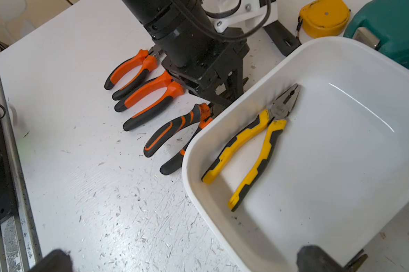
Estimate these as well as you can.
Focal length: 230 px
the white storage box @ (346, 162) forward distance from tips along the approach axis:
16.6 centimeters
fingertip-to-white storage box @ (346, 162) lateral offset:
19.2 centimeters to the right
